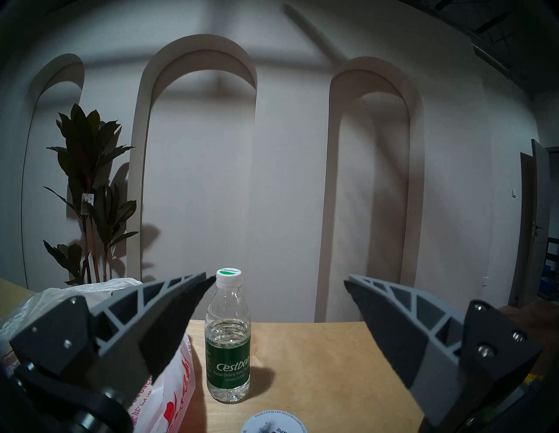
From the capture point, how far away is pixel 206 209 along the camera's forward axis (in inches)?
60.34

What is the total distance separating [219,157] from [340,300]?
1456 millimetres

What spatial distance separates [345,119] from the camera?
162.7cm

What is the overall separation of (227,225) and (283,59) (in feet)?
4.039

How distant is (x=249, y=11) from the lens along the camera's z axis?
131.2cm

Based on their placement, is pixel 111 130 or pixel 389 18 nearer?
pixel 111 130

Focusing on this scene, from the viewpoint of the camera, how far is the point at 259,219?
4.565 ft

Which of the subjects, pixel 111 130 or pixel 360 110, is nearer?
pixel 111 130

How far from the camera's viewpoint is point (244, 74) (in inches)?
59.64

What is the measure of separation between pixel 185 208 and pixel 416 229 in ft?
5.778

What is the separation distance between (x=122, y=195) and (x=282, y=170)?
105.5 centimetres

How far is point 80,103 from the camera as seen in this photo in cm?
120.3

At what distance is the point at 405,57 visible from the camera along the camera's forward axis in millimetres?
1463

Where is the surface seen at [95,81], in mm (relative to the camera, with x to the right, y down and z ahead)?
(-1291, -963, 1207)

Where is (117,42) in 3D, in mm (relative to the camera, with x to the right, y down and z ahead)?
(-1176, -1290, 1206)

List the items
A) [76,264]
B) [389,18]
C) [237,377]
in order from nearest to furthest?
[237,377], [76,264], [389,18]

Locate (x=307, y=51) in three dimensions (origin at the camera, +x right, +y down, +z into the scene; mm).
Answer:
(217, -1166, 1374)

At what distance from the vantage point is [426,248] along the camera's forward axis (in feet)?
4.994

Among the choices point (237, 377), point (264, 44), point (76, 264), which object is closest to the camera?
point (237, 377)

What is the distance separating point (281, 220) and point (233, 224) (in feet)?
1.253

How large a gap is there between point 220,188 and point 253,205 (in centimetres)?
32.5

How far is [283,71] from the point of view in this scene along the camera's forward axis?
136.3cm

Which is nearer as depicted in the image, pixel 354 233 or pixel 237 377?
pixel 237 377
